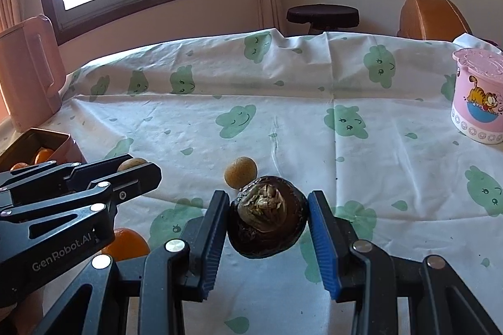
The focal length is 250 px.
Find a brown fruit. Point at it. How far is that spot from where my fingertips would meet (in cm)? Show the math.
Where the fingertips would meet: pixel (268, 201), depth ≈ 12.9 cm
Brown fruit: pixel (241, 172), depth ≈ 19.6 cm
Ahead = object depth − fingertip depth = 19.6 − 12.9 = 6.7 cm
Right of the fingertips ≈ -2.0 cm
Down from the fingertips ≈ -0.5 cm
Total distance = √(ahead² + right² + down²) = √(6.7² + (-2.0)² + (-0.5)²) = 7.0 cm
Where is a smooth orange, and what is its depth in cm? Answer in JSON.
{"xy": [129, 245], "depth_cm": 13.4}
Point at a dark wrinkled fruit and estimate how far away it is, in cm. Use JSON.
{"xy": [268, 213], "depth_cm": 10.3}
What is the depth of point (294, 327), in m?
0.110
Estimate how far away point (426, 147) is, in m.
0.218
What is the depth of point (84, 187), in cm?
13.8
